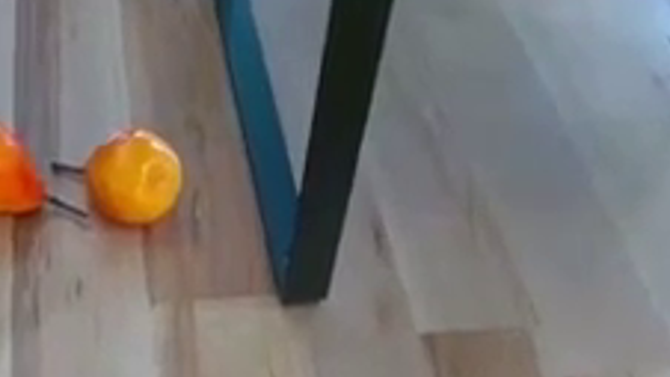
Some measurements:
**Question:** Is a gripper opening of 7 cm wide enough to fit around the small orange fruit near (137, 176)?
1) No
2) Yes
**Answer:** 2)

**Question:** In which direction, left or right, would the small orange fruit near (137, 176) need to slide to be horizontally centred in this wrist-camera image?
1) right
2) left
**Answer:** 1)

